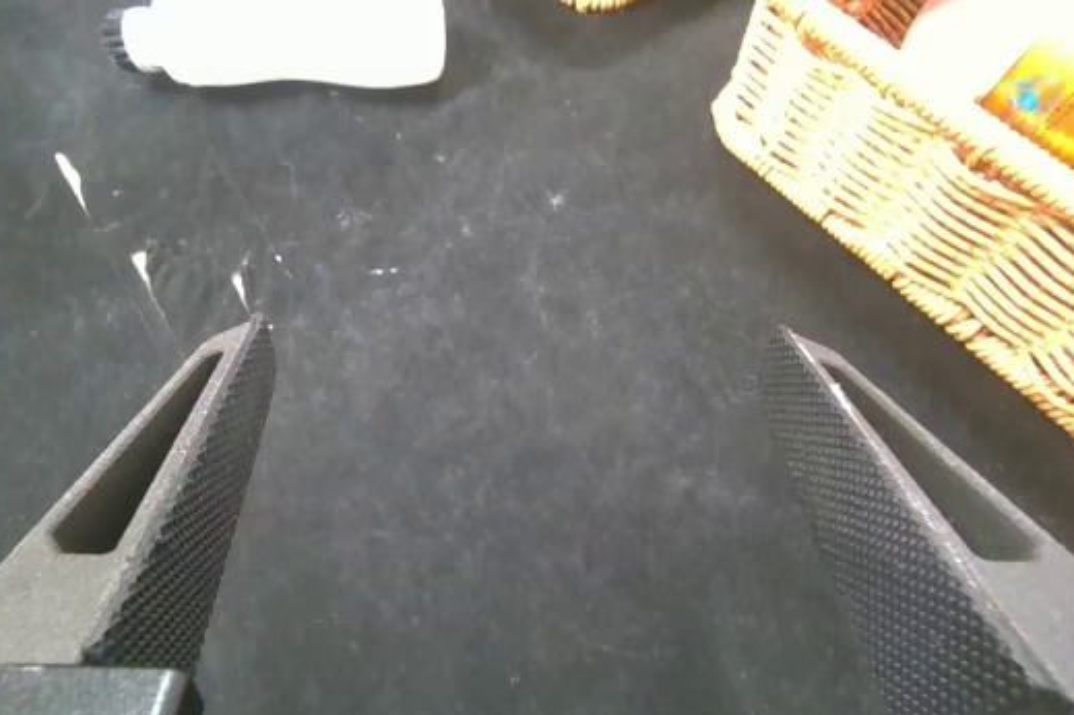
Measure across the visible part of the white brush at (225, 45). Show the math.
True size ≈ 15.1 cm
Opposite edges: (106, 45), (445, 45)
Apparent size = 445 − 106 = 339 px
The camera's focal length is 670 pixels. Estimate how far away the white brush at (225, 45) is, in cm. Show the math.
Distance from the camera = focal length × true size ÷ apparent size = 670 × 15.1 ÷ 339 = 29.8 cm
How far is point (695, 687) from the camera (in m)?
0.193
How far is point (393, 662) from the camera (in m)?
0.204
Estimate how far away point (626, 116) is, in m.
0.281
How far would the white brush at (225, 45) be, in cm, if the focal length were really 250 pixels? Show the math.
Distance from the camera = focal length × true size ÷ apparent size = 250 × 15.1 ÷ 339 = 11.1 cm
